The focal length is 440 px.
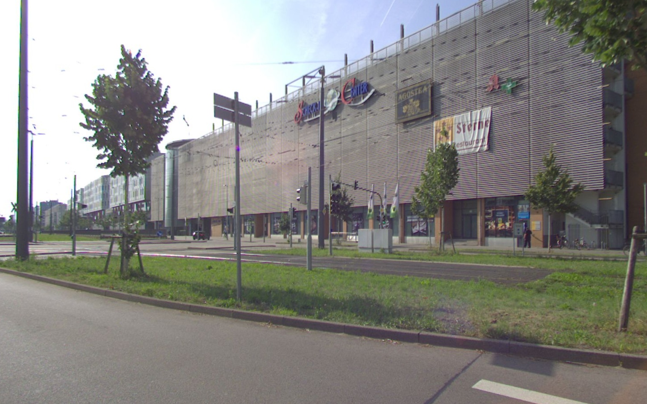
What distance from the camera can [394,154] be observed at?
52764 millimetres

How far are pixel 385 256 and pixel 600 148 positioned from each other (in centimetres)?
2229

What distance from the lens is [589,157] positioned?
116ft

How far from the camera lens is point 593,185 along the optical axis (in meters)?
34.9

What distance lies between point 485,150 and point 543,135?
5.52 metres

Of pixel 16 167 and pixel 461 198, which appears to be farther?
pixel 461 198

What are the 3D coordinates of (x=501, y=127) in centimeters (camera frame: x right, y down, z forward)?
(1671, -680, 4232)

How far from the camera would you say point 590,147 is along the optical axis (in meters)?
35.5

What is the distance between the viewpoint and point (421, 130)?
1956 inches

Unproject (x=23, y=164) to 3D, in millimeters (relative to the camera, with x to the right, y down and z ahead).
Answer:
(-12441, -1508, 18204)

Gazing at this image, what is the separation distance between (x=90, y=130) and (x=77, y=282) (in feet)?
13.2

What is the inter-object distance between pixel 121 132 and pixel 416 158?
4214cm

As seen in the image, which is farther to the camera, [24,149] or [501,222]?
[501,222]

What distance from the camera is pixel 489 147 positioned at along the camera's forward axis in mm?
43191

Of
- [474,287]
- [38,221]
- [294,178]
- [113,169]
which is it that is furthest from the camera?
[294,178]

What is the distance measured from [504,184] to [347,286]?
35.5m

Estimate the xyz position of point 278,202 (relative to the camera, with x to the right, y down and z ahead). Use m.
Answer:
(-7.67, 0.19, 75.57)

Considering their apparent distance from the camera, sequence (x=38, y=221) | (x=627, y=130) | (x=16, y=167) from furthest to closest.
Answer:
(x=38, y=221), (x=627, y=130), (x=16, y=167)

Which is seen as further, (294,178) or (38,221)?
(294,178)

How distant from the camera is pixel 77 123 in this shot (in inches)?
462

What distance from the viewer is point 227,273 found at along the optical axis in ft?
45.3

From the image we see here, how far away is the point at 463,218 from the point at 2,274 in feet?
138

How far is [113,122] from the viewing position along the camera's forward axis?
11.2 meters
